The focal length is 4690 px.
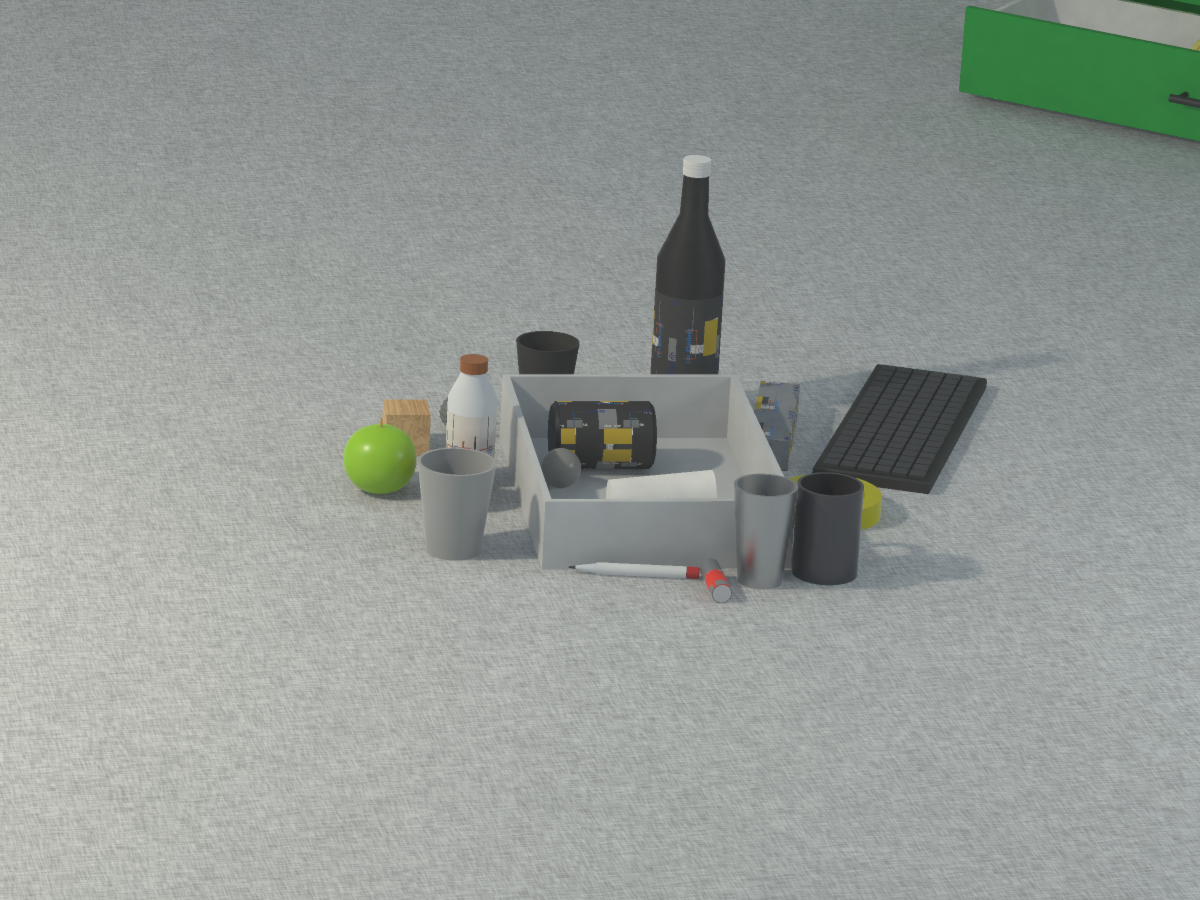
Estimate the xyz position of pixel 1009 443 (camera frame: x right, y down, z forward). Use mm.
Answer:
(457, -7, 5238)

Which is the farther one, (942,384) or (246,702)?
(942,384)

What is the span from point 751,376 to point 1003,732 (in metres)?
0.998

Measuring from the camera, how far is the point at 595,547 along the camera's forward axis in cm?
482.0

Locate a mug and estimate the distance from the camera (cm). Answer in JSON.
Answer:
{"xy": [827, 528], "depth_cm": 479.8}

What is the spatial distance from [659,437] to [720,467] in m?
0.105

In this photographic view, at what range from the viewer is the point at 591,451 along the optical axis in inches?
198.79

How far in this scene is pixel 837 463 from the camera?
16.744ft

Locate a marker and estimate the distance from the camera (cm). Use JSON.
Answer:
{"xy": [640, 570], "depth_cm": 480.9}

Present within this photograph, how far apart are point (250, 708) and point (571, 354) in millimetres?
876

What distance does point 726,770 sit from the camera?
438.0cm

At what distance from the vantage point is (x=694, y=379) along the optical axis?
517.0cm

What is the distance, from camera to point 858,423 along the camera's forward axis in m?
5.224

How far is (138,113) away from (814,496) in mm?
1752

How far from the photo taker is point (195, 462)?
5.056 m

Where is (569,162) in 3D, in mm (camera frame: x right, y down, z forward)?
(-40, -376, 6142)

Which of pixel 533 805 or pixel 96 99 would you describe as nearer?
pixel 533 805

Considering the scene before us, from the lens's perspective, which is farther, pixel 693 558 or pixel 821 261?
pixel 821 261

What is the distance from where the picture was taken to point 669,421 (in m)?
5.184
